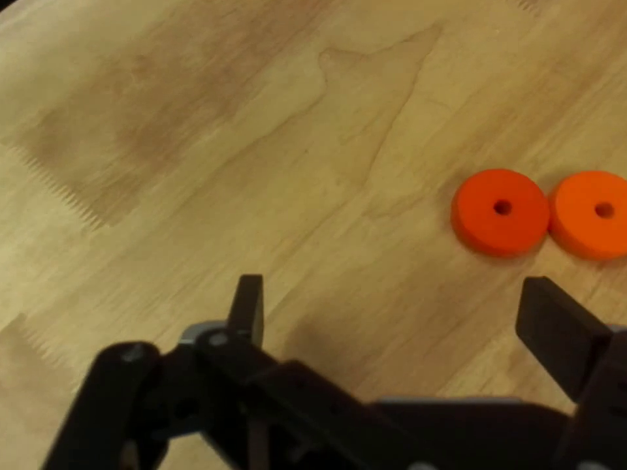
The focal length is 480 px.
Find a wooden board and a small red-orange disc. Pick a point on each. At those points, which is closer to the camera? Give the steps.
Wooden board: pixel (143, 147), depth: about 22.0 cm
Small red-orange disc: pixel (499, 203), depth: about 19.2 cm
Depths: 19.2 < 22.0
Answer: small red-orange disc
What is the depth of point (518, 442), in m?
0.086
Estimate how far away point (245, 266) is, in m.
0.197
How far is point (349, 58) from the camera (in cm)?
23.3
